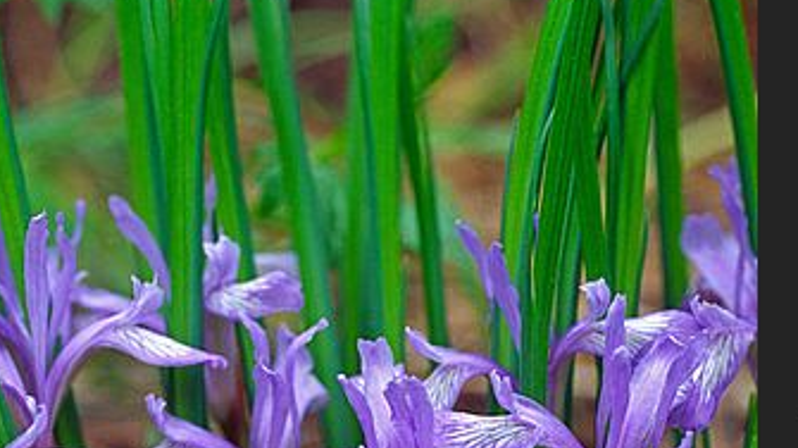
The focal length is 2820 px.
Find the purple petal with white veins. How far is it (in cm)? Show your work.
Pixel: (711, 363)
Edge pixels: (689, 430), (727, 310)
Apparent size = sqrt((727 - 689)^2 + (430 - 310)^2) = 126 px
Physical size ≈ 2.1 cm
Distance from the camera = focal length * physical size / apparent size = 2820 * 2.1 / 126 = 47.0 cm
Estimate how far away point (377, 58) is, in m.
0.512
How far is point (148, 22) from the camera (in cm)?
50.4
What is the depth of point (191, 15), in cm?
48.6
